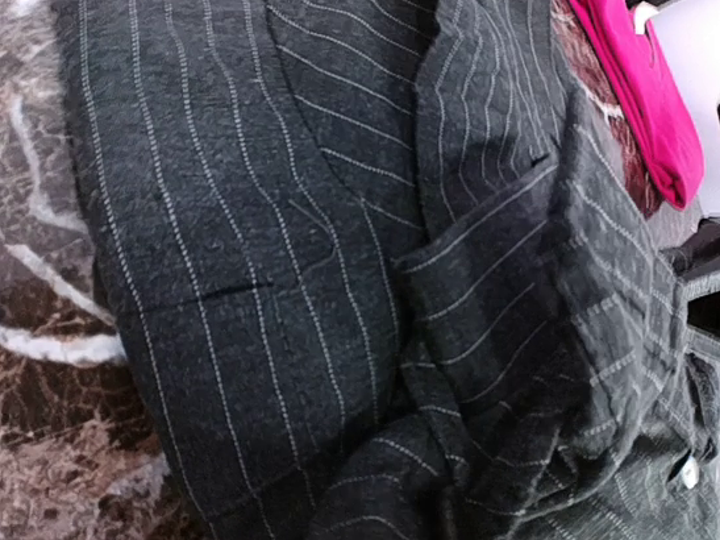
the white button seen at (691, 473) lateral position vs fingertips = right: 0.09 m
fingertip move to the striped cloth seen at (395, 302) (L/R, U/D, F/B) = left: 0.00 m, up: 0.03 m, forward: 0.04 m
